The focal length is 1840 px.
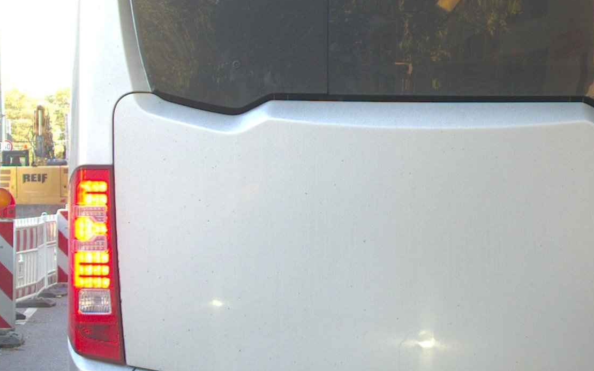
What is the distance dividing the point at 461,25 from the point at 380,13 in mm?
286

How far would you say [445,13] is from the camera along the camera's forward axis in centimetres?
628

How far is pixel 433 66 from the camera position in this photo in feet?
20.7

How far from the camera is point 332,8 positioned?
20.7ft

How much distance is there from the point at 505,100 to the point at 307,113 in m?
0.68

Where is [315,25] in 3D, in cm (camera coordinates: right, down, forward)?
(6, -54, 626)

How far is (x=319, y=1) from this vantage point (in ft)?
20.7

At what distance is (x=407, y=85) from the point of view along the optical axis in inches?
245

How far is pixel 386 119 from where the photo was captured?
6245 millimetres

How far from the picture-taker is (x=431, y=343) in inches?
246

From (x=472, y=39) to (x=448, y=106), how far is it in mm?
240

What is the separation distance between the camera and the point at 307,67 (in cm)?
629

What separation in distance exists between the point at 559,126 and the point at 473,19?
0.47m

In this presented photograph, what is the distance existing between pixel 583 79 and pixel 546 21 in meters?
0.24

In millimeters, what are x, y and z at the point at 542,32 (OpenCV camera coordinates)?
(832, -515, 6221)

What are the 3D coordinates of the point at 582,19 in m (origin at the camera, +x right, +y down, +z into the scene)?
(0.98, -0.57, 6.29)

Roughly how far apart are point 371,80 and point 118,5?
905 millimetres

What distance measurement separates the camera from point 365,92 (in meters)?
6.28
